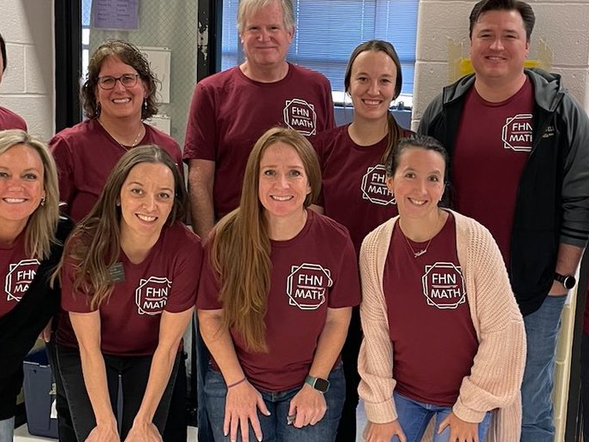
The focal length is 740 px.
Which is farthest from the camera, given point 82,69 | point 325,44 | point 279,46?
point 325,44

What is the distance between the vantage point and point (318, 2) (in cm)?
1245

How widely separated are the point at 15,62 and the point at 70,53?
9.7 inches

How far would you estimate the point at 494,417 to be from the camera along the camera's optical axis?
6.70 ft

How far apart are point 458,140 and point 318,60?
1097 cm

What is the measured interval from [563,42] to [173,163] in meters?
1.32

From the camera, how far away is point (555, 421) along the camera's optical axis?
8.41 feet

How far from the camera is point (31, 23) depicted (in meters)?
3.29

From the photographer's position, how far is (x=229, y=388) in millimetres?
2110

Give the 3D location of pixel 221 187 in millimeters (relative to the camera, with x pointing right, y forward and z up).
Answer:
(-240, 2514, 112)

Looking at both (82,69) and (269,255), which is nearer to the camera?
(269,255)

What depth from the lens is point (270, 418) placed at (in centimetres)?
214

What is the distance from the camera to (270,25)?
2378mm

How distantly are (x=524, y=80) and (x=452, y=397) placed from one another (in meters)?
0.96

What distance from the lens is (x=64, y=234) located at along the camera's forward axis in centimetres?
224

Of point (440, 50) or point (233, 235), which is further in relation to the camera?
point (440, 50)

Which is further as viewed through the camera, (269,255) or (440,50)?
(440,50)

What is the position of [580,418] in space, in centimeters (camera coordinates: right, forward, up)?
(112, 283, -78)

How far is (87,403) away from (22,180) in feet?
2.14

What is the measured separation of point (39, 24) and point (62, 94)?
1.00ft

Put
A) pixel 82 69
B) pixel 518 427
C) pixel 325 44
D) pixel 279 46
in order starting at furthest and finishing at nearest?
1. pixel 325 44
2. pixel 82 69
3. pixel 279 46
4. pixel 518 427

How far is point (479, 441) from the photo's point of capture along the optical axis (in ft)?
6.59

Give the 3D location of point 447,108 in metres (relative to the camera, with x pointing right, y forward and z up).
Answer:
(0.46, 2.23, 0.34)
